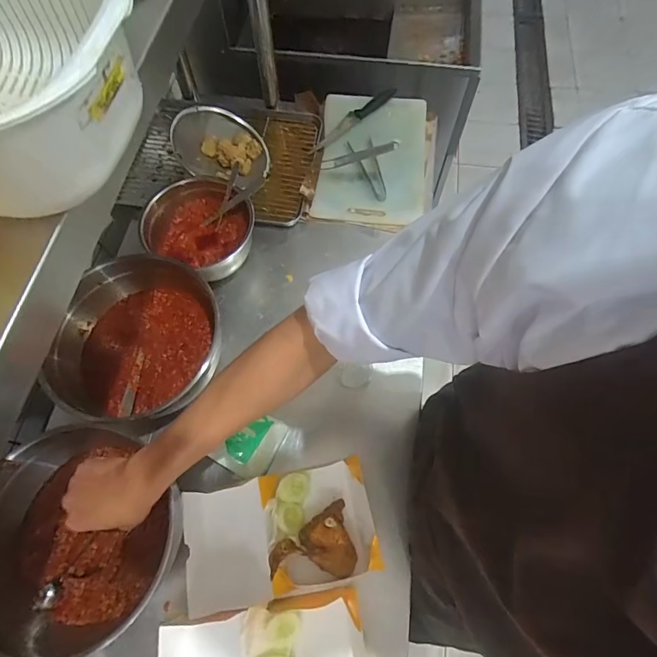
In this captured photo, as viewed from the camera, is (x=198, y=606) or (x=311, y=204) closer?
(x=198, y=606)

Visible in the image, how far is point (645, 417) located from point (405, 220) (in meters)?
0.69

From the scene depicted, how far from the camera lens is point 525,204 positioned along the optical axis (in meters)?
0.20

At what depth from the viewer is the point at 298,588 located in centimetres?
55.2

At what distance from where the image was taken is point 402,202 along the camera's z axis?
82.0 centimetres

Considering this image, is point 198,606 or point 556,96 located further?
point 556,96

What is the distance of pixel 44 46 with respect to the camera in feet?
1.09

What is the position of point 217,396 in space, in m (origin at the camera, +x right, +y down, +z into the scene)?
(-0.119, 0.072, 0.437)

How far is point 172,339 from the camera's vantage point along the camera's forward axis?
0.67m

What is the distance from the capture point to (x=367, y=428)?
0.77m

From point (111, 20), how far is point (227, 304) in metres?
0.55

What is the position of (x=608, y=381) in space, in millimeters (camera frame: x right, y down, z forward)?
(128, 24, 187)

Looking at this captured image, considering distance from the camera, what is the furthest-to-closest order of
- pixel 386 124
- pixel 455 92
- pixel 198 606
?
pixel 455 92, pixel 386 124, pixel 198 606

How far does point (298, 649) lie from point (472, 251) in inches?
22.40

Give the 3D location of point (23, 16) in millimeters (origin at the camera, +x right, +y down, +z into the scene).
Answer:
(-238, -243, 318)

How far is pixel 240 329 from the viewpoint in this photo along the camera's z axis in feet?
2.36

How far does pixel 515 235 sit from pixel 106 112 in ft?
0.88

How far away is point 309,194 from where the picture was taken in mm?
795

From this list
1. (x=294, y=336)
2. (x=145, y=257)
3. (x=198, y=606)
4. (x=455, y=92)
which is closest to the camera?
(x=294, y=336)

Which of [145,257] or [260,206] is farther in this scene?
[260,206]

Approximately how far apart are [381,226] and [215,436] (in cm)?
54.2

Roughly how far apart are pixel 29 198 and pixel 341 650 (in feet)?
2.04

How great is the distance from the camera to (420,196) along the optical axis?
0.82 m
